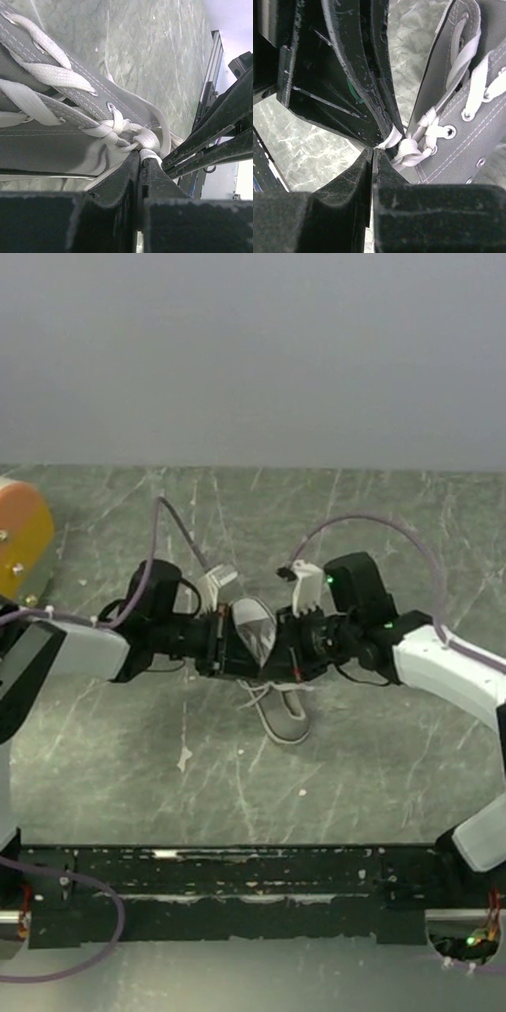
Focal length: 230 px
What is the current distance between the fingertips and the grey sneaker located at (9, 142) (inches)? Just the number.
3.0
